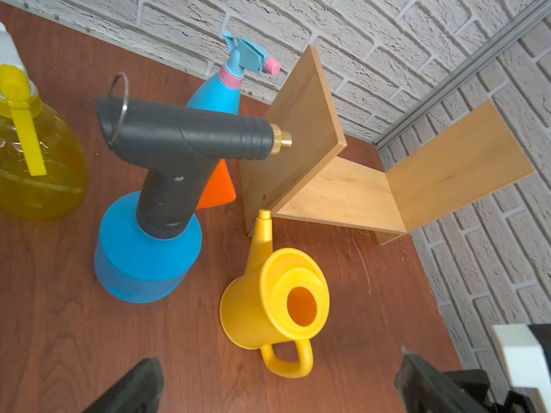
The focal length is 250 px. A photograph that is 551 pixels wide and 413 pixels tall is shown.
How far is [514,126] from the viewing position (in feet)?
1.934

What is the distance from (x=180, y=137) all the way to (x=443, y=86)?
819 mm

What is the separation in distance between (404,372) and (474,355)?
0.725 meters

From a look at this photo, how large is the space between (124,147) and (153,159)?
16mm

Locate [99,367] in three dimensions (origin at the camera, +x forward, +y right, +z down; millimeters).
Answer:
(260, -180, 155)

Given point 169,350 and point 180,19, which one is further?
point 180,19

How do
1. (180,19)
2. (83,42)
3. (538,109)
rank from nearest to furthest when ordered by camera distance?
(83,42) < (180,19) < (538,109)

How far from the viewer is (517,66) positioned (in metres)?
0.597

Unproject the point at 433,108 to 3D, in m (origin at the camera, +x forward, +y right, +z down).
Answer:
(0.762, 0.470, -0.271)

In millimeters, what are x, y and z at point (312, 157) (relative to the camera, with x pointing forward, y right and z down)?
(300, 43, -52)

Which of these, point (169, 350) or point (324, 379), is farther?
point (324, 379)

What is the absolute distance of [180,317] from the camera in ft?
1.049

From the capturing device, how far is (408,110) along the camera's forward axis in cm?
78.5

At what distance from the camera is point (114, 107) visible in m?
0.125

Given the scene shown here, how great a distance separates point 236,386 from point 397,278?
0.440m

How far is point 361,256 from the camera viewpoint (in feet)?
1.822

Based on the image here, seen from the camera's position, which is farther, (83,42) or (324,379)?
(83,42)

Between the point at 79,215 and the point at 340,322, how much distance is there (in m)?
0.416

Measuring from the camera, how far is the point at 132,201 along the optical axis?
0.244m

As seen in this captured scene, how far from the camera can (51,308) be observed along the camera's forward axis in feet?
0.865

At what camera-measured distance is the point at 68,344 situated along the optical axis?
25.7 cm

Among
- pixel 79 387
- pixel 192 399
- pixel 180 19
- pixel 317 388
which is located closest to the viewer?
pixel 79 387

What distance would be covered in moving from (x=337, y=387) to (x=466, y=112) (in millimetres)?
718
